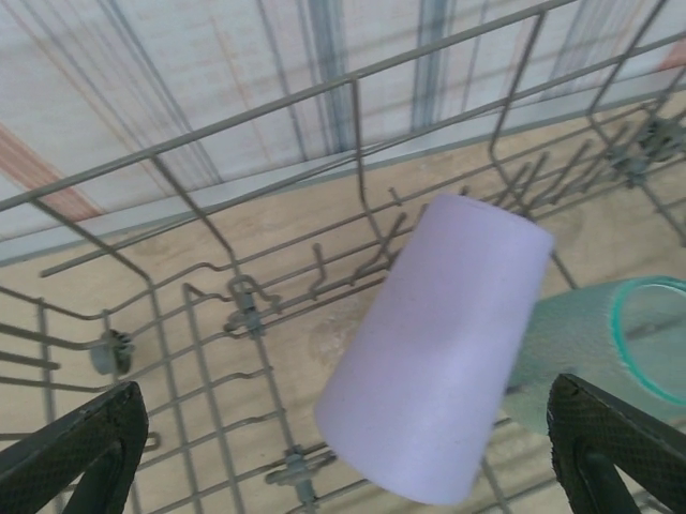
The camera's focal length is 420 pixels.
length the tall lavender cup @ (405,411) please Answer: Roughly 12.6 cm
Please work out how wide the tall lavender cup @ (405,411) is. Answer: Roughly 7.0 cm
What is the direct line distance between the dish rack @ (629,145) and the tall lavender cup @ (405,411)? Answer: Roughly 28.9 cm
